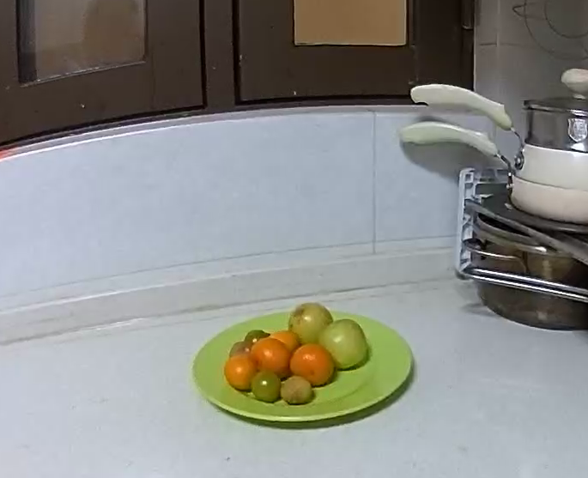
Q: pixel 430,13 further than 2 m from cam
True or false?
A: false
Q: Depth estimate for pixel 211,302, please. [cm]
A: about 70.9 cm
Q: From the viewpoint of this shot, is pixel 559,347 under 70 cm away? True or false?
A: true
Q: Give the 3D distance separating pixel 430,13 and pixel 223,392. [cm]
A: about 61.8 cm
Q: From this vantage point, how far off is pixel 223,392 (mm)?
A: about 476 mm
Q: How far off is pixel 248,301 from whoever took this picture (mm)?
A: about 719 mm
